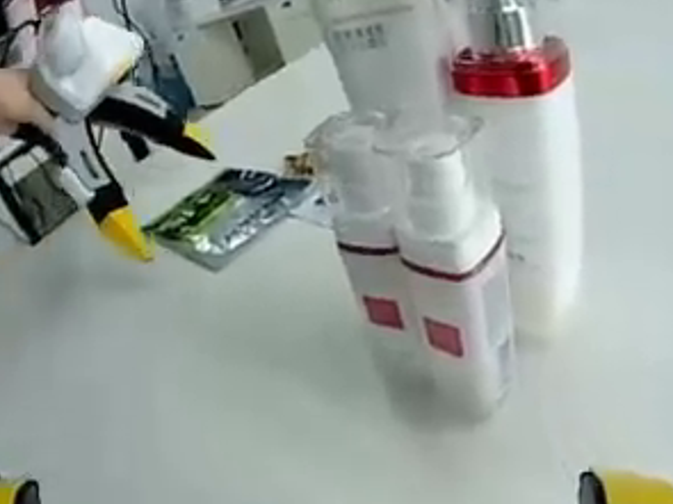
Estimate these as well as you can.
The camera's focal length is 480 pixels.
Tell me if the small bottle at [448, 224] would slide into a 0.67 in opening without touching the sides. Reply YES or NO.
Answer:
NO
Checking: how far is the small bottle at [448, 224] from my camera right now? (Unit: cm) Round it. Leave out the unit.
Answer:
13
